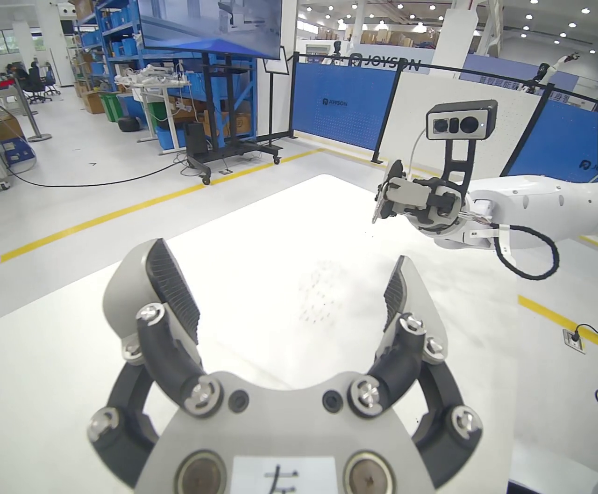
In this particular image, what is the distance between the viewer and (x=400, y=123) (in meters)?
2.680

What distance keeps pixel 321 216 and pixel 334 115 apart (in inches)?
123.60

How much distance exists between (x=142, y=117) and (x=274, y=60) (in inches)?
98.66

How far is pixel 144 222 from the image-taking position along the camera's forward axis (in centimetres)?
159.4

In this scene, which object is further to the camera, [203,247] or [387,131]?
[387,131]

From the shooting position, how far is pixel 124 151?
8.713 ft

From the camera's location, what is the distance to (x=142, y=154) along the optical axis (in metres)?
2.614

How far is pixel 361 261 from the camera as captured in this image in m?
0.442

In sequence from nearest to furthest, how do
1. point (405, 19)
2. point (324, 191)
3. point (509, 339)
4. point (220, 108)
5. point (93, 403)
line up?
point (93, 403) < point (509, 339) < point (324, 191) < point (220, 108) < point (405, 19)

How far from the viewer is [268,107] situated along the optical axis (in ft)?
9.930

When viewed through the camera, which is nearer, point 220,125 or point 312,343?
point 312,343

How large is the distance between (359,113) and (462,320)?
3222 mm

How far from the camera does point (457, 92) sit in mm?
2210

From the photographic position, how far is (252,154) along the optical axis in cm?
281.9

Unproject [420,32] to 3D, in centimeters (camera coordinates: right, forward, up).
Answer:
(293.3, 462.5, 484.0)

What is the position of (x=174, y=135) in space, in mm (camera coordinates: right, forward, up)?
(-1399, 2627, 1339)

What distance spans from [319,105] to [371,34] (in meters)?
3.860

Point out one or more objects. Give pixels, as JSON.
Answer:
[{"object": "key", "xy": [376, 216]}]
